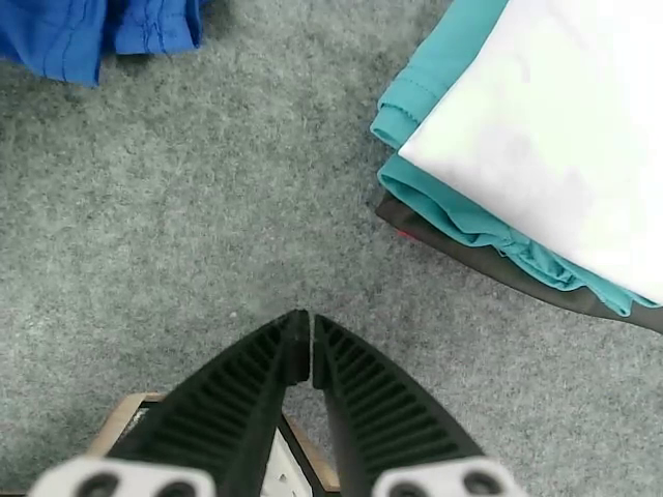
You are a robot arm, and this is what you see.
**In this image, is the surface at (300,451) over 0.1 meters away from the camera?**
Yes

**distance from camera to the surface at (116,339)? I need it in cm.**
I'd say 23.0 centimeters.

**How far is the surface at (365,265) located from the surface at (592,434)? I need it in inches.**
Looks like 6.7 inches.

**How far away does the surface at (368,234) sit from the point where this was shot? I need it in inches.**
9.4 inches or so.

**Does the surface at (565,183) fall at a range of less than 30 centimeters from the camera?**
Yes

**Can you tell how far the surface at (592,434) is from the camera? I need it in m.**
0.272 meters from the camera.

